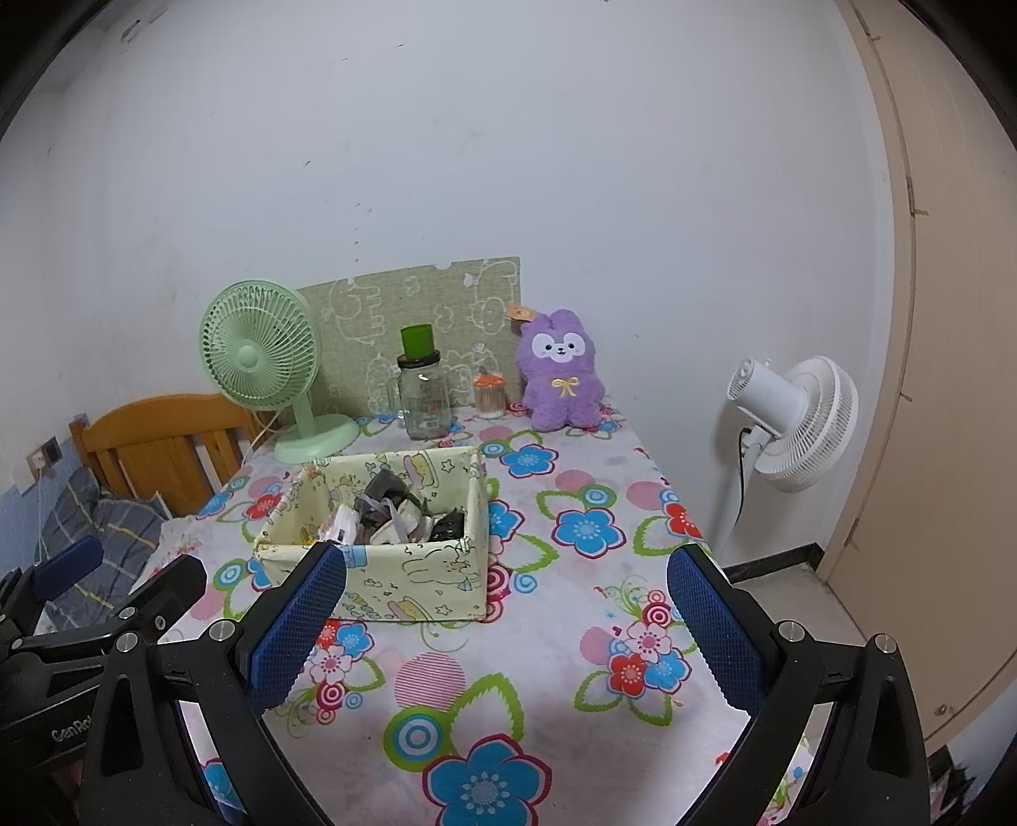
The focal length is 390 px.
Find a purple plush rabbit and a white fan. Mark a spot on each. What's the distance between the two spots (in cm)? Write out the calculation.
Purple plush rabbit: pixel (563, 394), depth ≈ 62.6 cm
White fan: pixel (803, 411), depth ≈ 58.9 cm
Gap in the image plane ≈ 47.5 cm
Depth gap = 62.6 - 58.9 = 3.7 cm
Straight-line distance = √(gap in the image plane² + depth gap²) = √(47.5² + 3.7²) = 47.6 cm
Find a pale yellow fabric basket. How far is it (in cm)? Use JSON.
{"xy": [432, 581], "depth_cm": 28.8}
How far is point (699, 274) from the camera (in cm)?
67.8
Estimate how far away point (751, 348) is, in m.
0.746
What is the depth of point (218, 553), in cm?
40.3
